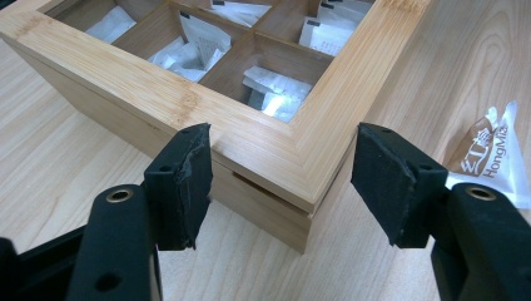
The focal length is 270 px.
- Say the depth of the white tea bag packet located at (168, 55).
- 18.7 cm
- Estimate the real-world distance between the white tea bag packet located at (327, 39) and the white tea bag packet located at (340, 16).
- 1.7 cm
